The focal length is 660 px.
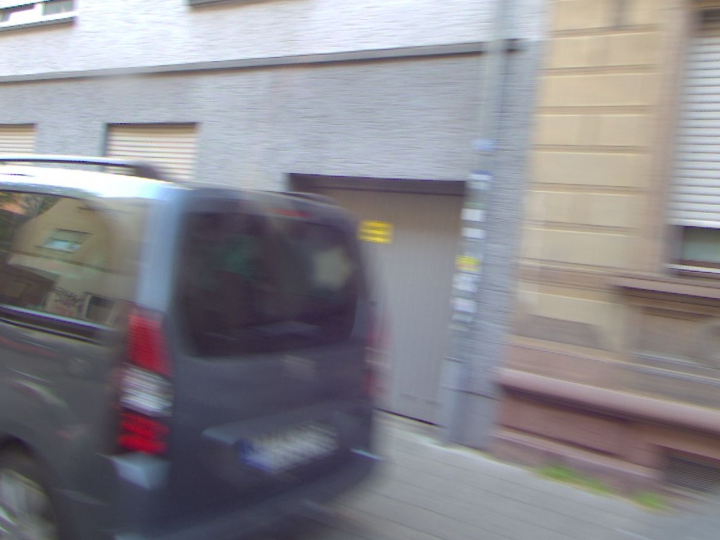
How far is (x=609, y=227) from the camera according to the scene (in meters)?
4.90

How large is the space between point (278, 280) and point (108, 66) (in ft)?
22.9

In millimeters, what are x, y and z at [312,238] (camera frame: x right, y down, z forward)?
(-225, -147, 3169)

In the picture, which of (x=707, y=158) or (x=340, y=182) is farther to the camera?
(x=340, y=182)

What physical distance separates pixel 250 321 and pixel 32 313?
33.2 inches

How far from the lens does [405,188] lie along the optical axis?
6.37 metres

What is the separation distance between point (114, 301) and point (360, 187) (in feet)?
14.5

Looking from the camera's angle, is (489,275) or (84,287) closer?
(84,287)

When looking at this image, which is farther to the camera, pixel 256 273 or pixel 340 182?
pixel 340 182

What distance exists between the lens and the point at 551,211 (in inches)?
204

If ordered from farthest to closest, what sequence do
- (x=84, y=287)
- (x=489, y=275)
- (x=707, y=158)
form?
(x=489, y=275)
(x=707, y=158)
(x=84, y=287)

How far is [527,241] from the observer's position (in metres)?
5.27

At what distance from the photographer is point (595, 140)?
16.4 ft

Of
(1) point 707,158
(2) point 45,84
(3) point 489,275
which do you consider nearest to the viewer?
(1) point 707,158

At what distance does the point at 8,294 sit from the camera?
8.97 feet

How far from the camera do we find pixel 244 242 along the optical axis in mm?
2828

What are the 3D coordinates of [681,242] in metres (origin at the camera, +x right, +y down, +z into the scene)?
(2.45, -0.20, 4.84)

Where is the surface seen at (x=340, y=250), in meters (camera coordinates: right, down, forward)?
(-0.09, -0.09, 3.35)

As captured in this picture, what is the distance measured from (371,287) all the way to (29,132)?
8.19 m

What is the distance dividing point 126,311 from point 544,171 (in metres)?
3.76

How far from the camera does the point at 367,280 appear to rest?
3.52 meters

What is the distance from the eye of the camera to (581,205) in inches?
198

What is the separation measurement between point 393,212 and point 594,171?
2.10 meters
